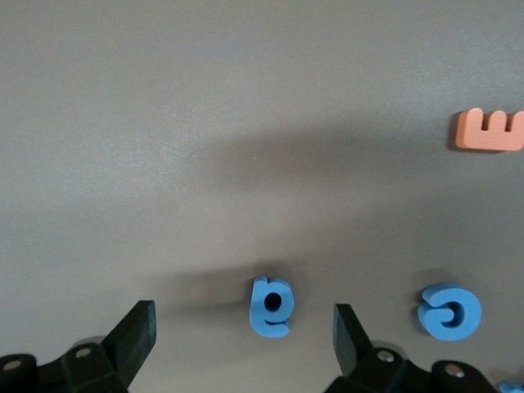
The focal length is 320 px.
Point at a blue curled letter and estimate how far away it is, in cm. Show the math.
Location: (272, 298)
Edges: (268, 337), (275, 278)
Size in pixels = sqrt((275 - 268)^2 + (337 - 278)^2) = 59 px
Physical size ≈ 3.4 cm
Depth = focal length * physical size / size in pixels = 320 * 3.4 / 59 = 18.4 cm
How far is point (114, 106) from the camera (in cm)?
16.9
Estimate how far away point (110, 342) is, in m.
0.12
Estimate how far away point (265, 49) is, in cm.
16.5
